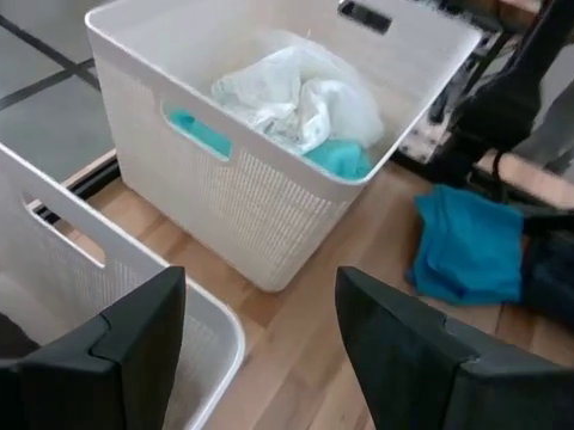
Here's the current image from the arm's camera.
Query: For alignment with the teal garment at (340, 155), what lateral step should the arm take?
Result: 12.0 centimeters right
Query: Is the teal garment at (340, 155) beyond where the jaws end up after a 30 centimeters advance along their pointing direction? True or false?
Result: true
